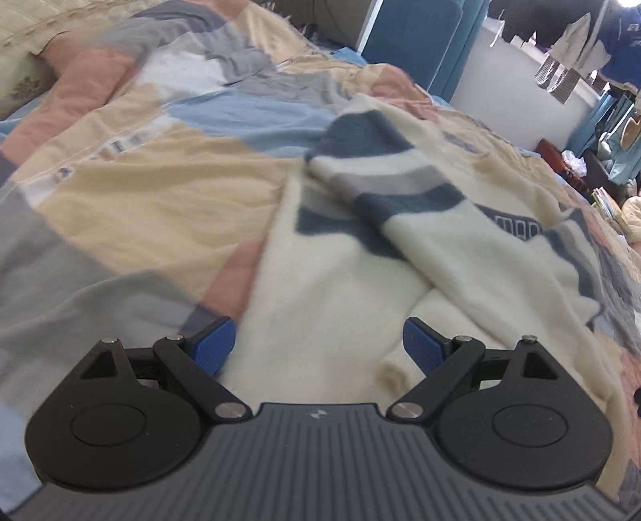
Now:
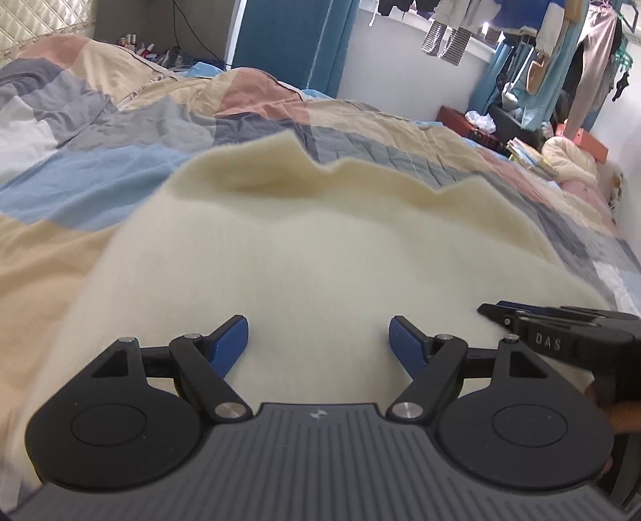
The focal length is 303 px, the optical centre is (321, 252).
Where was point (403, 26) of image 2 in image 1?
[520, 53]
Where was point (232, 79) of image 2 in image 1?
[380, 73]
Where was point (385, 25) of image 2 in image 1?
[504, 47]
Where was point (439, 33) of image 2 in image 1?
[552, 67]
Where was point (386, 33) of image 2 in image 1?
[503, 56]
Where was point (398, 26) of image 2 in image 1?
[515, 52]
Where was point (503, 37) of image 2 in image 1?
[608, 87]
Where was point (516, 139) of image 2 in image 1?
[601, 189]
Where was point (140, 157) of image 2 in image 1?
[313, 115]
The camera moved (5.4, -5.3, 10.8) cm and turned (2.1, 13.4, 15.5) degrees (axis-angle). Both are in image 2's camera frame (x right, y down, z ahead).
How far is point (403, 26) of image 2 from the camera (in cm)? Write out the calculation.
Match in image 1: (520, 53)
Lens distortion: too large to triangulate
Depth: about 164.5 cm
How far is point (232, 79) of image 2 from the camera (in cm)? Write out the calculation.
Match in image 1: (380, 73)
Lens distortion: too large to triangulate
Depth: about 49.1 cm
